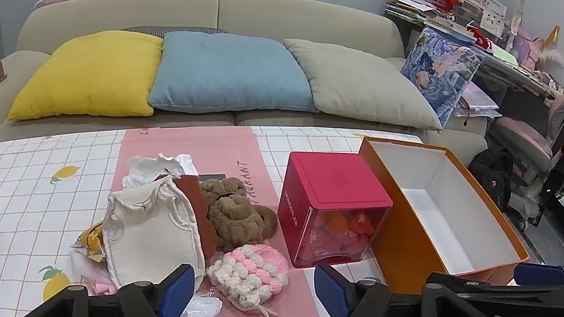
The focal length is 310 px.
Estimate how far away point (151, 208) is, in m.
0.36
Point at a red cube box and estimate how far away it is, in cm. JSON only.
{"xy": [333, 209], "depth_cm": 35.1}
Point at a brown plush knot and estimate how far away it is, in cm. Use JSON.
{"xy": [237, 222], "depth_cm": 40.9}
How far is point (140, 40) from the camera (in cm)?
80.6
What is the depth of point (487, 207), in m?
0.42
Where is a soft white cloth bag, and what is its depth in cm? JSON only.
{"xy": [149, 224], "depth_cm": 36.1}
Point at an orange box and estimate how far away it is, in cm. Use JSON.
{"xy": [444, 226], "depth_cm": 52.0}
